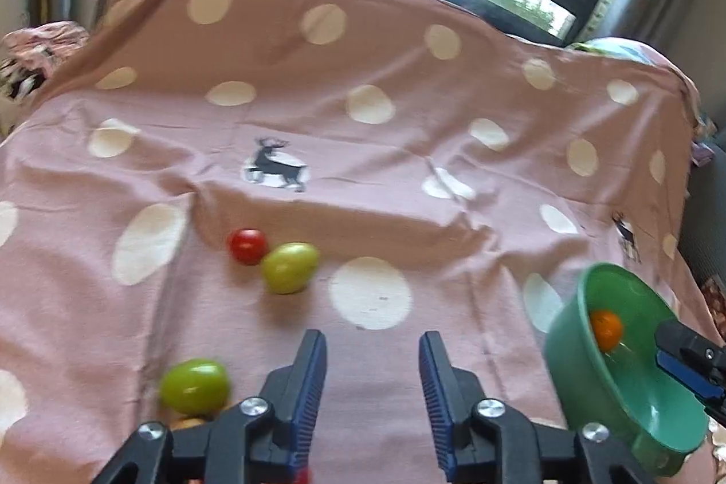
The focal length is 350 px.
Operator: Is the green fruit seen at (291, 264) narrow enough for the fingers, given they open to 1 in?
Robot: no
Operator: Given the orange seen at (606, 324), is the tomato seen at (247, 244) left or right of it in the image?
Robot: left
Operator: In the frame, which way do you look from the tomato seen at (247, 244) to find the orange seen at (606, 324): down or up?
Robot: down
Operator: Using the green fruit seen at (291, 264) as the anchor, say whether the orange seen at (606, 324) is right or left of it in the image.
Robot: right
